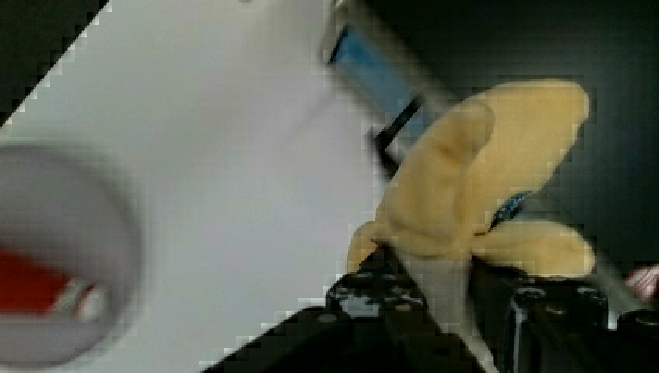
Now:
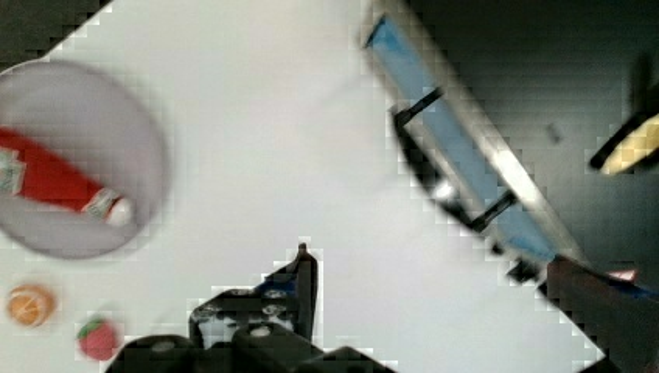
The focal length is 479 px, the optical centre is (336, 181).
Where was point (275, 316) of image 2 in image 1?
on the gripper
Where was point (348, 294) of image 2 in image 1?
hidden
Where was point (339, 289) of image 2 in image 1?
hidden
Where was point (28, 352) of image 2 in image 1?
out of view
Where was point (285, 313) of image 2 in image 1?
on the gripper
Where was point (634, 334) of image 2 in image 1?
on the gripper
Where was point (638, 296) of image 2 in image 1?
on the gripper
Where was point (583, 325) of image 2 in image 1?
on the gripper
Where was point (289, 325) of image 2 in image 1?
on the gripper
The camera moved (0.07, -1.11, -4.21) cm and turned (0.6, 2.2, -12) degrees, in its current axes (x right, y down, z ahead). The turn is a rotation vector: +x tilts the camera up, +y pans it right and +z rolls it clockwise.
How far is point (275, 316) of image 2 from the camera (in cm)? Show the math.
Match in image 1: it moves with the camera, so can't triangulate
Depth by eye ≈ 11.3 cm
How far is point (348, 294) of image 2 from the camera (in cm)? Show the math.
Match in image 1: hidden, so can't triangulate
Depth by eye ≈ 58.3 cm
